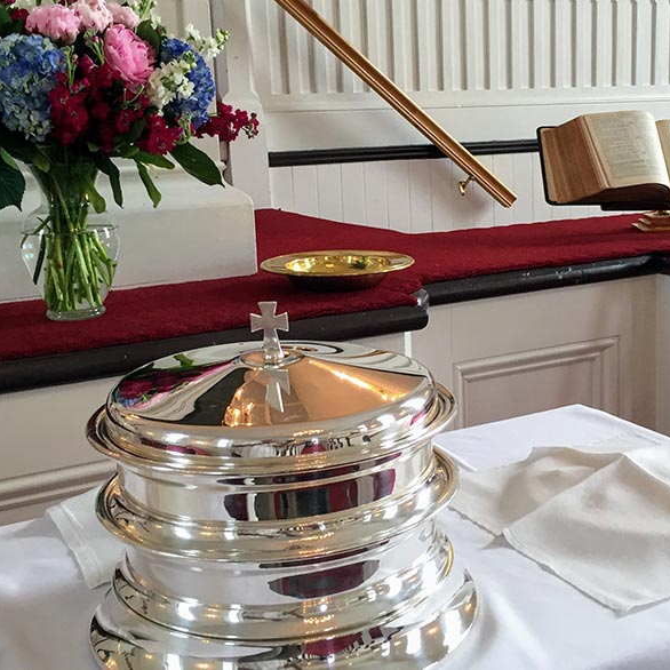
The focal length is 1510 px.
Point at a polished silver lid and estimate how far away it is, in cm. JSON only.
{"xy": [272, 403], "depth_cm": 133.3}
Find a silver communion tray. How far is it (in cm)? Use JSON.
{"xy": [279, 512], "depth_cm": 131.9}
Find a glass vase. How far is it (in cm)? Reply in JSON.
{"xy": [70, 245], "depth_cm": 231.4}
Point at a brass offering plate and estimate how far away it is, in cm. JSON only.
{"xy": [337, 269], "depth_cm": 263.9}
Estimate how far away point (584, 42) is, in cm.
453.0
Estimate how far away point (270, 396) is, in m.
1.34
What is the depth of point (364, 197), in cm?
412.9
